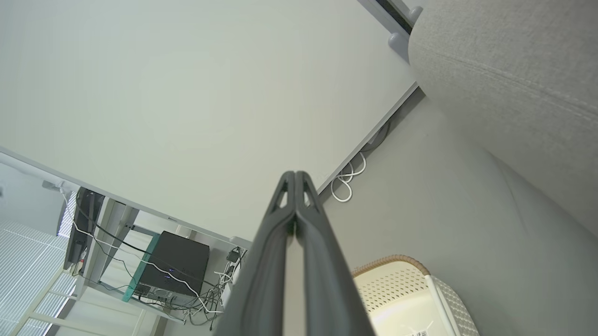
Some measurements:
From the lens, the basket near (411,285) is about 46.5 cm away.
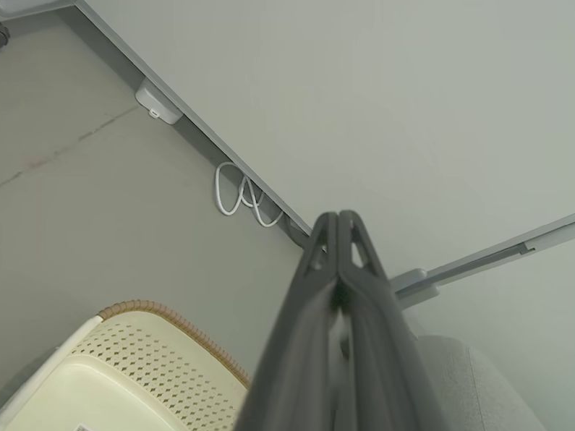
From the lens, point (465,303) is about 94.9 cm away.
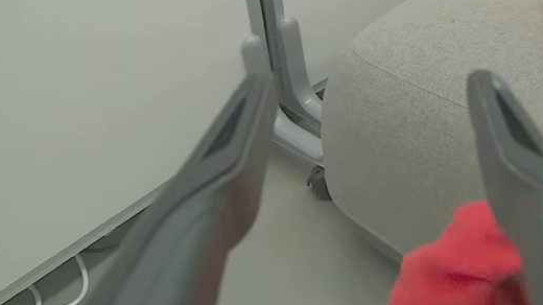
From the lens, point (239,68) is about 84.8 cm away.
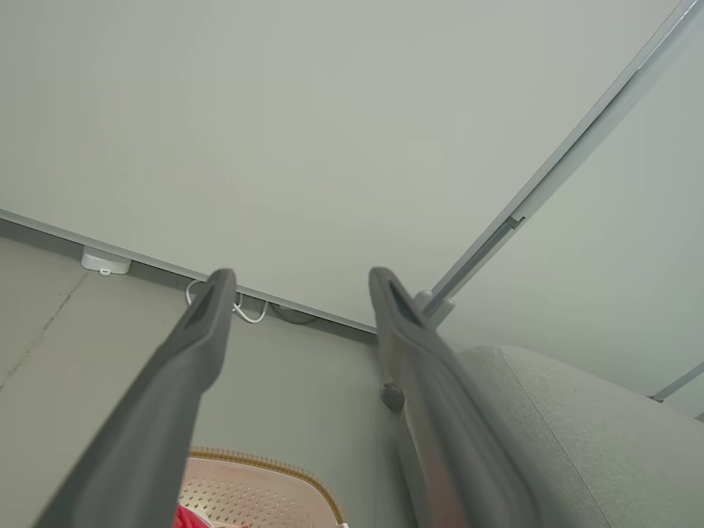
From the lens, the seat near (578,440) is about 51.2 cm away.
